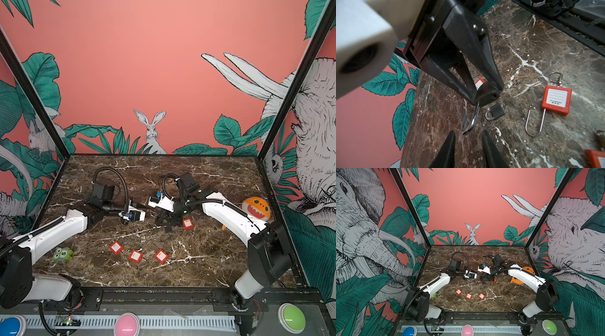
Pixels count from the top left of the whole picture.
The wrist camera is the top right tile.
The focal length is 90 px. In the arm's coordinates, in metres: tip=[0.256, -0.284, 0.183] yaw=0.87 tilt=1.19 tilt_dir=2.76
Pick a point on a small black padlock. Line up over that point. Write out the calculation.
Small black padlock: pixel (496, 111)
Where the gripper would land: (514, 143)
Error right in the picture ~ -0.024 m
Error up in the picture ~ 0.067 m
Picture right, in the arm's axes = (cos(yaw), sin(yaw)) = (cos(0.87), sin(0.87)) = (0.645, 0.764)
Picture up, in the arm's axes = (-sin(yaw), cos(yaw)) = (-0.764, 0.645)
Move = error right * picture right + error up * picture up = -0.024 * (0.645, 0.764) + 0.067 * (-0.764, 0.645) = (-0.067, 0.025) m
Target = tip + move = (0.256, -0.284) + (-0.067, 0.025) = (0.189, -0.259) m
Length of the move = sqrt((-0.067)**2 + 0.025**2) = 0.072 m
Lined up already (within 0.02 m)? 0.072 >= 0.02, so no
